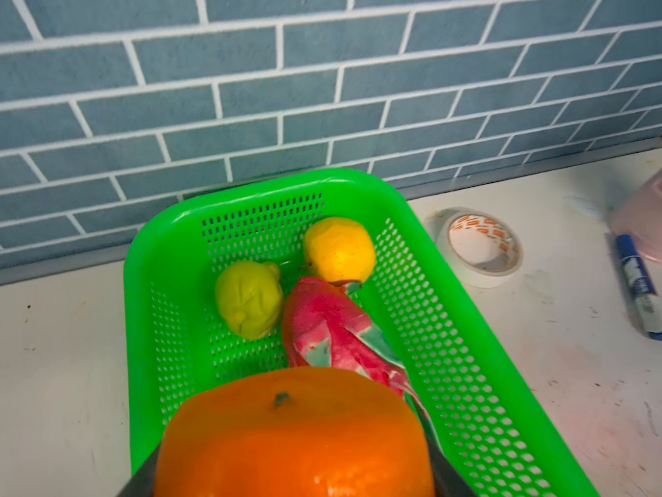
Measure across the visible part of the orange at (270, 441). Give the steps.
Physical size ~ 5.6 cm
Edges: (162, 441), (425, 441)
Size in pixels = 425 - 162 = 263 px
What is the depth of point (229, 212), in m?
0.33
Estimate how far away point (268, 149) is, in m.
0.38
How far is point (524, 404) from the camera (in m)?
0.23
